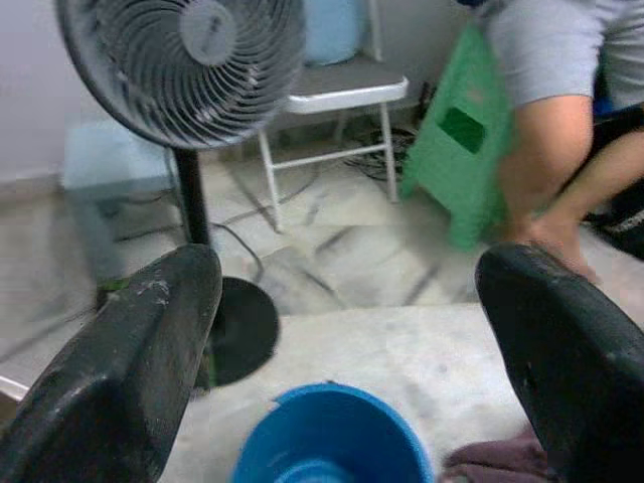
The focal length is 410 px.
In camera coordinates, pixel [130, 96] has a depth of 42.6 cm.
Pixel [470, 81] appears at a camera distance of 100.3 cm.
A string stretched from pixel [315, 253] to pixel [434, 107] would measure 51.9 cm.
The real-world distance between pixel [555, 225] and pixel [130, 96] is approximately 107.7 cm.
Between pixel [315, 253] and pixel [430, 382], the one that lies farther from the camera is pixel [315, 253].
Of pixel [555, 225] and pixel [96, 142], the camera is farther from pixel [555, 225].
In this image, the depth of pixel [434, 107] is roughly 113.0 cm.
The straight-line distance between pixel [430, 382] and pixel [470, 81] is 72.2 cm.
